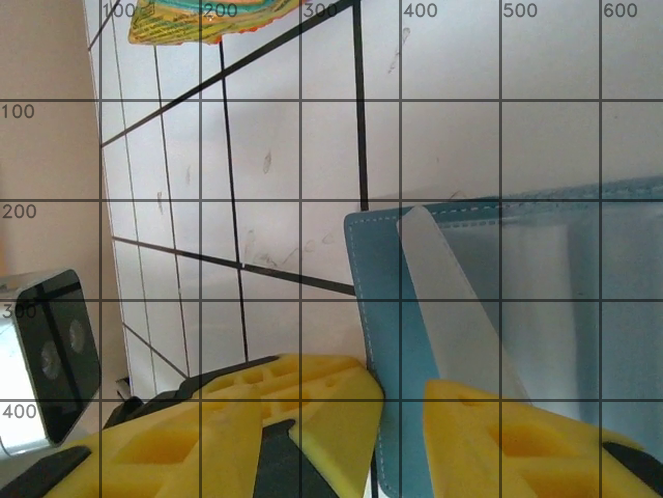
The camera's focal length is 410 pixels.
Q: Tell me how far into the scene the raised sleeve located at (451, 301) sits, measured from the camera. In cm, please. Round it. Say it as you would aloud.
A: Eleven centimetres.
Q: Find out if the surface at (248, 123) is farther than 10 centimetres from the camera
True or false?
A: True.
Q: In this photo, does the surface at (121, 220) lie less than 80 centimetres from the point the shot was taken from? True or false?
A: True.
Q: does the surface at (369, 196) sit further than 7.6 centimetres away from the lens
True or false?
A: True.
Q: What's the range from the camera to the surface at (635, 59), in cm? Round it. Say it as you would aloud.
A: Eight centimetres.
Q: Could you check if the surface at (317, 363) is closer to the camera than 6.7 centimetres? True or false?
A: False.
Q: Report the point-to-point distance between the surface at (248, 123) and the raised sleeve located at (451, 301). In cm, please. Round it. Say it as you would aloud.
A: Fourteen centimetres.
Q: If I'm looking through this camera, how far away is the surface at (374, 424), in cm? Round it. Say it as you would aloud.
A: Fourteen centimetres.
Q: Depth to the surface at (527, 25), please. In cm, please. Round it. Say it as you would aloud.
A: Nine centimetres.
